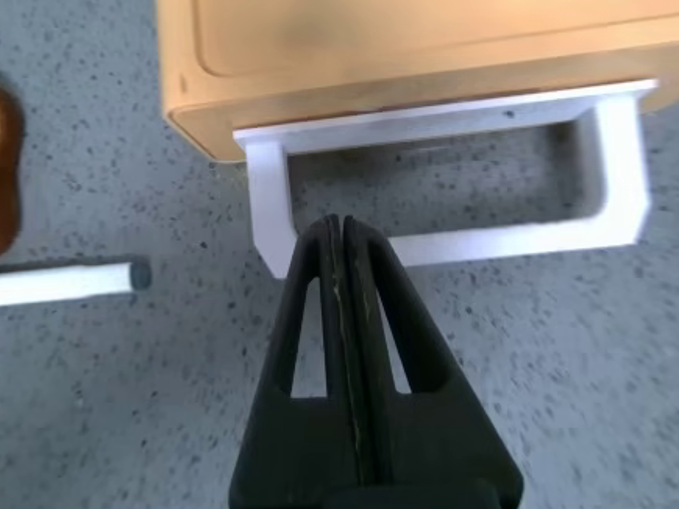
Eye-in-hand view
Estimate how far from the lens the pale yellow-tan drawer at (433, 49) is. 16.1 cm.
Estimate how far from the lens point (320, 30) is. 16.6 cm.
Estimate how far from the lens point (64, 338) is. 23.4 cm.
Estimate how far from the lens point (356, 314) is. 9.0 cm.
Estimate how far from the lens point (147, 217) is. 23.8 cm.
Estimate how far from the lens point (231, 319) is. 23.3 cm.
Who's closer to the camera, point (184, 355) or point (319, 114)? Point (319, 114).
